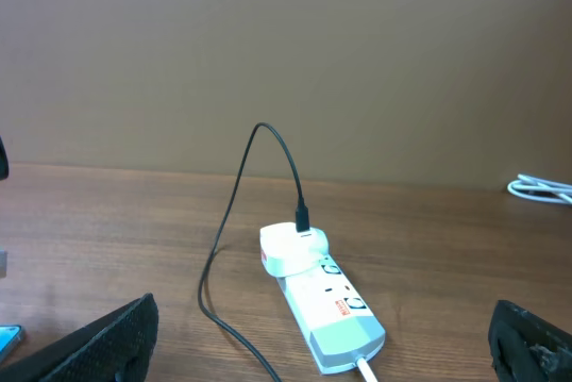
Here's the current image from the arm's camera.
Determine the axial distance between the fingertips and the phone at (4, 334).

About 14 centimetres

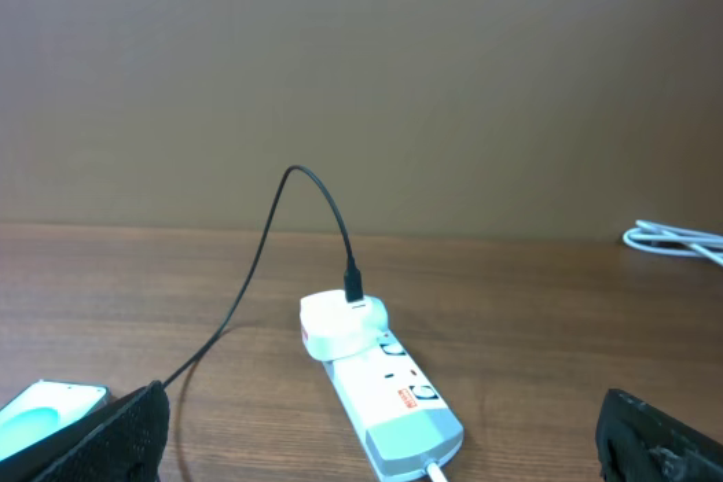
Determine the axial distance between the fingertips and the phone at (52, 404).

About 18 centimetres

